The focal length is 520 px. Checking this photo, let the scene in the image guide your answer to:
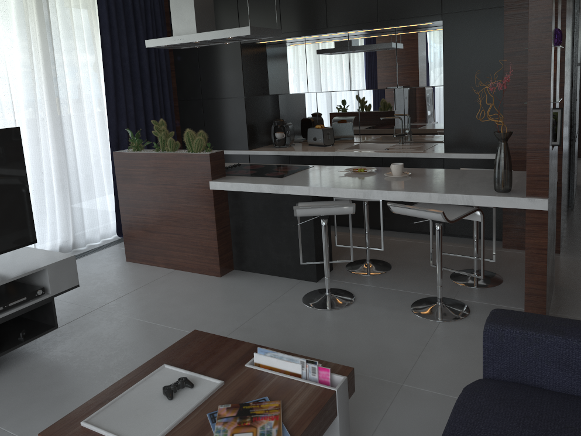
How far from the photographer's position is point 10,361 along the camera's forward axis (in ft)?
9.81

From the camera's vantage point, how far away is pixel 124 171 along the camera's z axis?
169 inches

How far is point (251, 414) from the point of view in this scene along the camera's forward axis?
5.91 feet

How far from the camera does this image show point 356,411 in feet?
7.76

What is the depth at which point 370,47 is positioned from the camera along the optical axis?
5.00m

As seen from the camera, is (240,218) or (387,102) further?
(387,102)

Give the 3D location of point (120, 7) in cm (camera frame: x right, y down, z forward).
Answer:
(-171, -210, 501)

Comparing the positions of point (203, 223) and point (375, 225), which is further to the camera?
point (375, 225)

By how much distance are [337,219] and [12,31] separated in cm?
333

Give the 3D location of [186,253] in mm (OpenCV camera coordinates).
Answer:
(-830, 276, 4159)

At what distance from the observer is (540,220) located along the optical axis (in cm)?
277

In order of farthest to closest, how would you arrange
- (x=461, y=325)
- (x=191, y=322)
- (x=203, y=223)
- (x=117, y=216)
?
(x=117, y=216), (x=203, y=223), (x=191, y=322), (x=461, y=325)

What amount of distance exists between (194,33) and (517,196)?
2.58 metres

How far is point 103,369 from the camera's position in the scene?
284 centimetres

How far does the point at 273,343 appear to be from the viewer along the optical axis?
9.81 feet

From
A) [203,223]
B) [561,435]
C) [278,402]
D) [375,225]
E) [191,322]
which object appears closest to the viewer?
[561,435]

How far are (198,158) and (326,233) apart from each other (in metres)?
1.17

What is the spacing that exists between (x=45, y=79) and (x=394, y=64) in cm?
324

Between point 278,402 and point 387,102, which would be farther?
point 387,102

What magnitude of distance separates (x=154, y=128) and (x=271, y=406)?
2.74 m

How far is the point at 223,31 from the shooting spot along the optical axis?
373 centimetres

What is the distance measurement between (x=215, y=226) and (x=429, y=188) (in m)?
1.65

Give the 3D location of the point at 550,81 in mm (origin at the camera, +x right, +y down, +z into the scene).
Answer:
(1316, -692, 2568)
